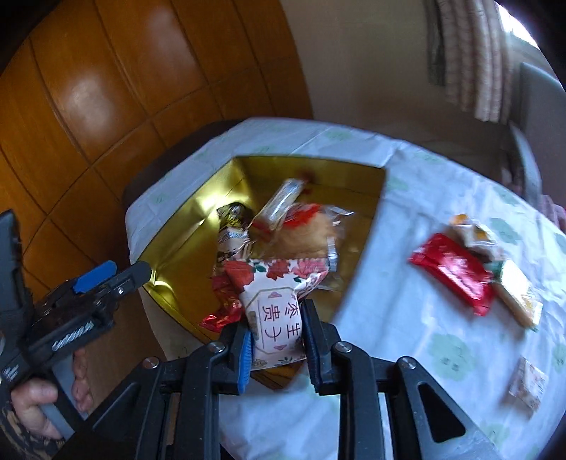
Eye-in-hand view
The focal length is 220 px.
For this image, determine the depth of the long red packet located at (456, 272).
7.0 inches.

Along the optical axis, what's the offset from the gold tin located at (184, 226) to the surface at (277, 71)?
31.9 inches.

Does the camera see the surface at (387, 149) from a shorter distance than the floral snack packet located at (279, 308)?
No.

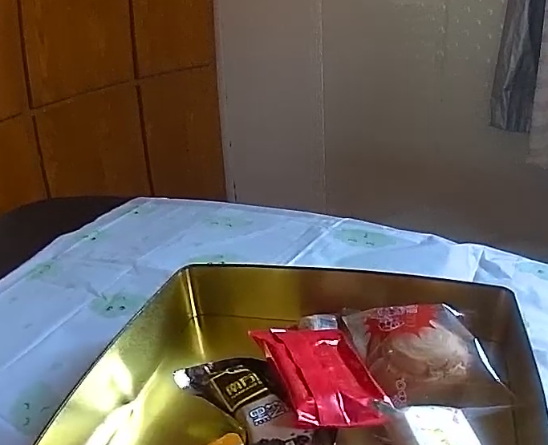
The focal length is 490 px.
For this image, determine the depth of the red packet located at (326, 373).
11.0 inches.

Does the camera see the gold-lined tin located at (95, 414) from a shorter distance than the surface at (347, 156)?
Yes.

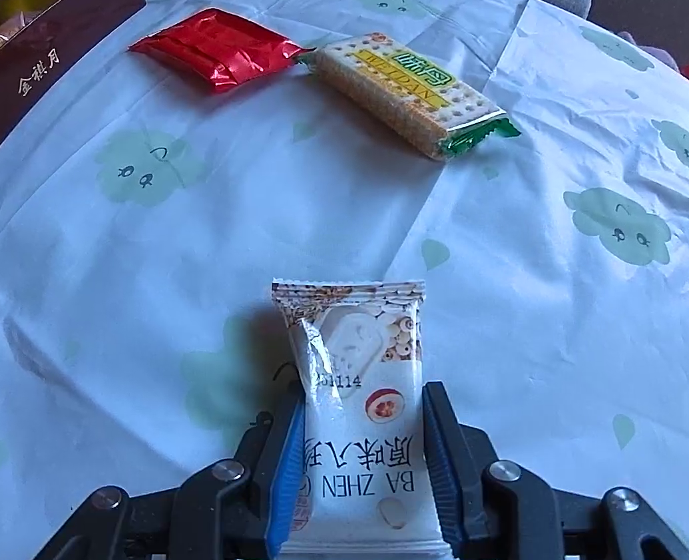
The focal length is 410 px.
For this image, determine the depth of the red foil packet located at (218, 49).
7.7 inches.

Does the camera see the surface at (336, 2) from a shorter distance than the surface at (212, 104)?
No.

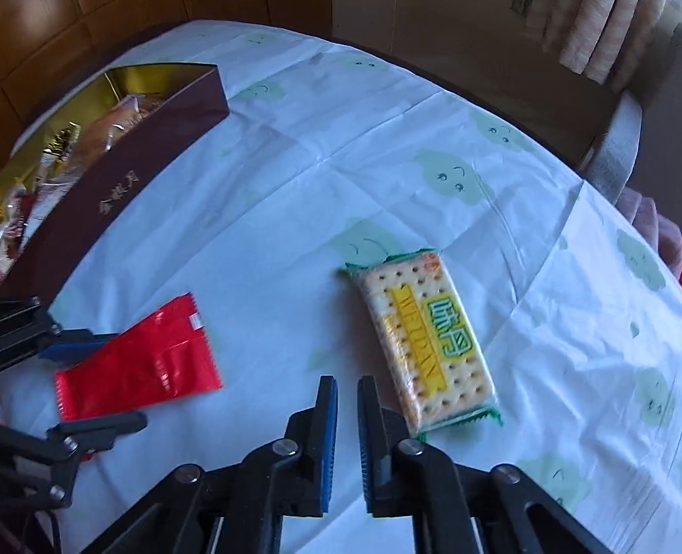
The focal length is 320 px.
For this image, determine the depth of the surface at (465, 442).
5.5 inches.

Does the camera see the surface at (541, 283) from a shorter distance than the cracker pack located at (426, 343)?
No.

